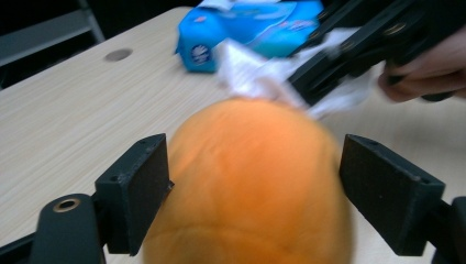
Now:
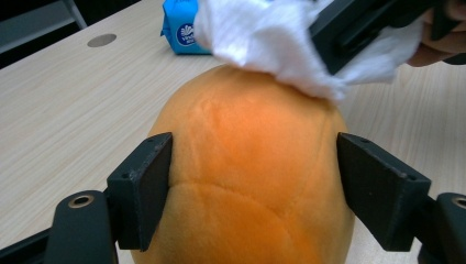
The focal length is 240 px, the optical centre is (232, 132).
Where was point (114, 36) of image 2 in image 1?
[131, 51]
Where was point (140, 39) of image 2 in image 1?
[154, 54]
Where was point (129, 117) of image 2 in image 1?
[142, 131]
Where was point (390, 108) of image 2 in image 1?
[393, 133]
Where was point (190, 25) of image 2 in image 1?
[203, 46]
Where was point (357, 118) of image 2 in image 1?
hidden
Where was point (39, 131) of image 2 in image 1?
[58, 141]
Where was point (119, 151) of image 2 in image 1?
hidden
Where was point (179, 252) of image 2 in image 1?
out of view
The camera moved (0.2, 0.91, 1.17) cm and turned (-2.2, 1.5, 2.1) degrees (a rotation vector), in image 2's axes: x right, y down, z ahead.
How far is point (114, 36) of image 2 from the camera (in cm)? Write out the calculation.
Same point in image 1: (131, 51)
Lens distortion: small
Corrected for the turn = (131, 51) rotated by (2.2, -1.5, -2.1) degrees = (119, 44)
Disparity in y = 44 − 36 = 8 px, too small to triangulate
Depth by eye ≈ 41.4 cm
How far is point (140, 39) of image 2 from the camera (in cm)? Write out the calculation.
Same point in image 1: (154, 54)
Lens distortion: small
Corrected for the turn = (154, 54) rotated by (2.2, -1.5, -2.1) degrees = (143, 46)
Disparity in y = 46 − 39 = 7 px, too small to triangulate
Depth by eye ≈ 39.5 cm
